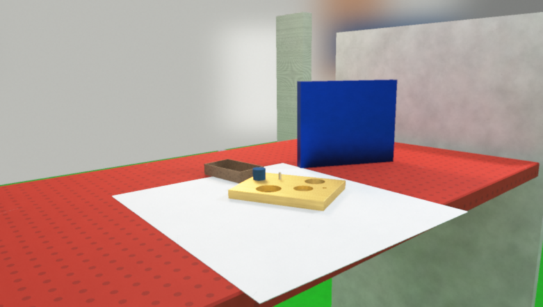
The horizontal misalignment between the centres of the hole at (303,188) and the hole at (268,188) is 4.9 centimeters.
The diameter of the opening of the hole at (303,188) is 2.8 centimeters.
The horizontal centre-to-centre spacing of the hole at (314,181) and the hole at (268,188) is 7.8 centimeters.
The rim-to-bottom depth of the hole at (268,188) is 1.0 centimeters.
